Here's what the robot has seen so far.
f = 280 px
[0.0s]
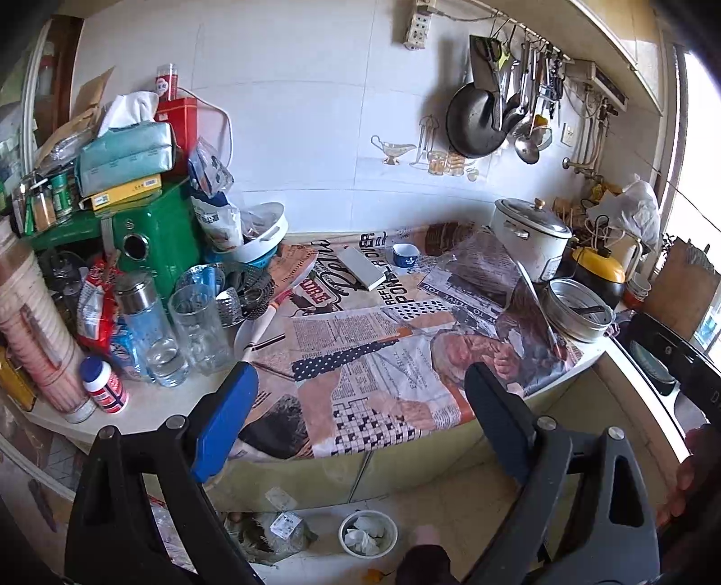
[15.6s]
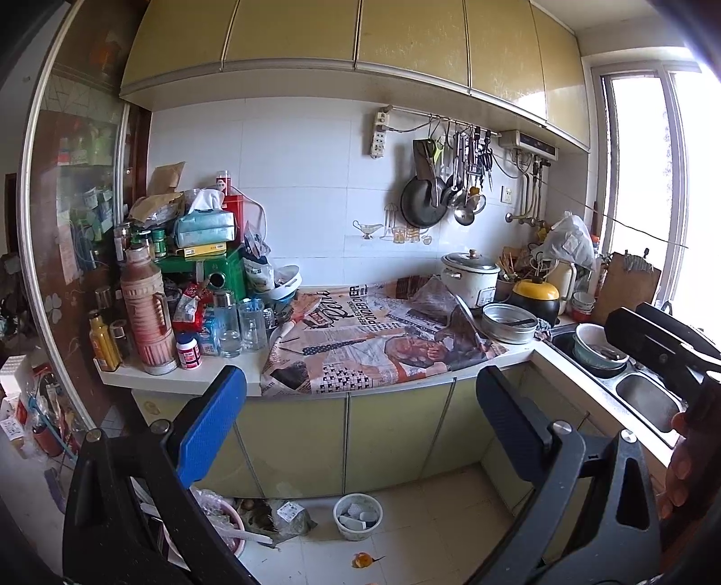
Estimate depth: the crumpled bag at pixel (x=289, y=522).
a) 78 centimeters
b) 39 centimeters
a
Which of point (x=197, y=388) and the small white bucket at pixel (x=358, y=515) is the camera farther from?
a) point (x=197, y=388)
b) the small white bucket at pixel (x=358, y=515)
b
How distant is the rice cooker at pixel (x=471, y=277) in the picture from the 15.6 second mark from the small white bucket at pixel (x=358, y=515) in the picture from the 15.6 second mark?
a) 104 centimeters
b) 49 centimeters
a
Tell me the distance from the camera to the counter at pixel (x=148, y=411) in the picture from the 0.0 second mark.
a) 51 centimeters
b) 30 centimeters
b
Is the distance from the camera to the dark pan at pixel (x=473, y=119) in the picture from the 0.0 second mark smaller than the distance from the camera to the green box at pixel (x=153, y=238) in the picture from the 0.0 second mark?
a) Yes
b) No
b
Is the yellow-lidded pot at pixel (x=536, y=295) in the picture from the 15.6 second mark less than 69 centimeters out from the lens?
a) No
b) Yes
a
